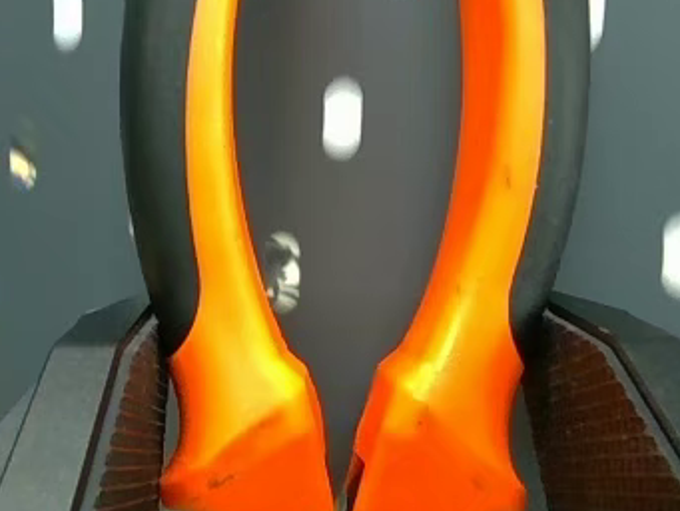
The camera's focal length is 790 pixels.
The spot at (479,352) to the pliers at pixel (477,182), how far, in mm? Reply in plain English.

Best guess: 18 mm.

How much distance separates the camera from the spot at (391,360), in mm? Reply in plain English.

I'd estimate 89 mm.

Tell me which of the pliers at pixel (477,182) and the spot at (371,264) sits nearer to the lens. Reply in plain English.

The pliers at pixel (477,182) is closer.

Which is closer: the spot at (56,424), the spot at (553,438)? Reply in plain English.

That's the spot at (56,424).

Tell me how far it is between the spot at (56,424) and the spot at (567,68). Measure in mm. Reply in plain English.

Looks like 63 mm.

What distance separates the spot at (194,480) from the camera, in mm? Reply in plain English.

Its depth is about 83 mm.

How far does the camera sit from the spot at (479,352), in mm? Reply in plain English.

I'd estimate 86 mm.

